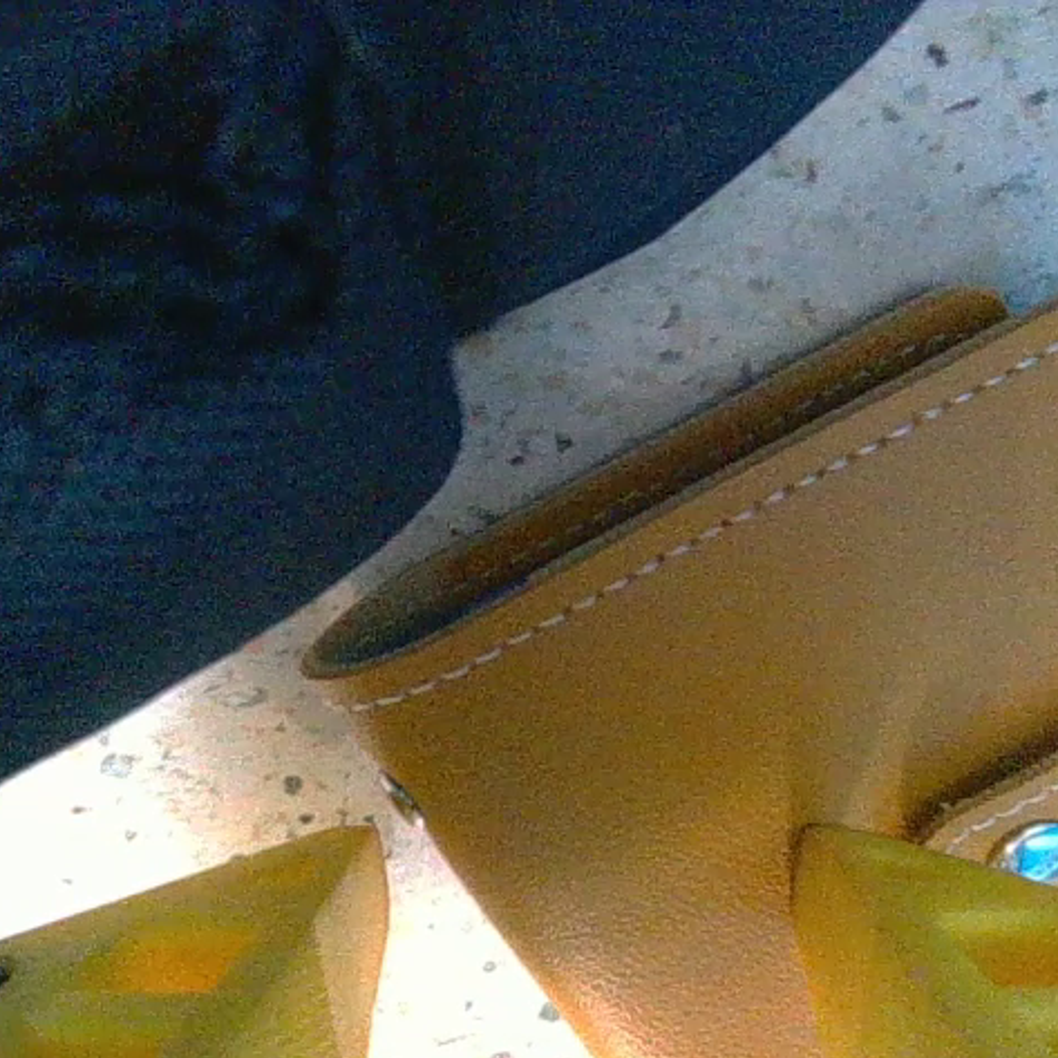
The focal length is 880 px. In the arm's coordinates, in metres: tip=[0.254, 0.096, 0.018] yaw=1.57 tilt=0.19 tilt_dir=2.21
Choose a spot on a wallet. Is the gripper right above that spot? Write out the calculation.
Wallet: pixel (819, 627)
Where the gripper would land: (591, 871)
Gap right in the picture ≈ 0.021 m
Gap up in the picture ≈ 0.029 m
Picture right, in the arm's axes = (cos(yaw), sin(yaw)) = (cos(1.57), sin(1.57)) = (0.001, 1.000)
Picture up, in the arm's axes = (-sin(yaw), cos(yaw)) = (-1.000, 0.001)
Move = gap right × picture right + gap up × picture up = 0.021 × (0.001, 1.000) + 0.029 × (-1.000, 0.001) = (-0.029, 0.021) m
New position = tip + move = (0.254, 0.096) + (-0.029, 0.021) = (0.225, 0.117) m
Length of the move = √((-0.029)² + 0.021²) = 0.036 m
Lined up (within 0.02 m)? 0.036 ≥ 0.02, so no
